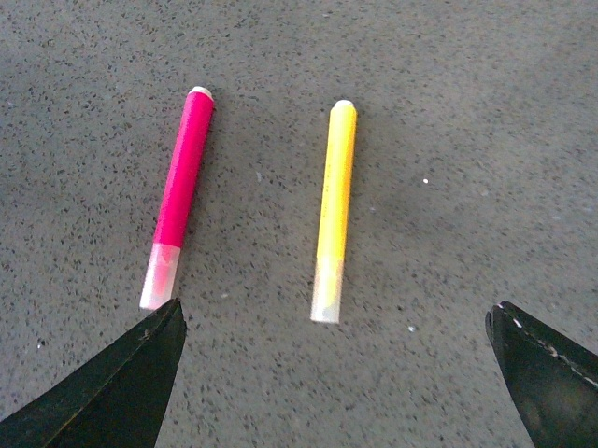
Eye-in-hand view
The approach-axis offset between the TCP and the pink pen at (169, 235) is 0.097 m.
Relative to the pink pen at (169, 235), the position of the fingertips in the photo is lower.
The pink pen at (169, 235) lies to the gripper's left.
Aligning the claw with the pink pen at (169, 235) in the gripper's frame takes 0.079 m left and 0.035 m down.
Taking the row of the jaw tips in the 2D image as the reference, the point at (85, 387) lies below it.
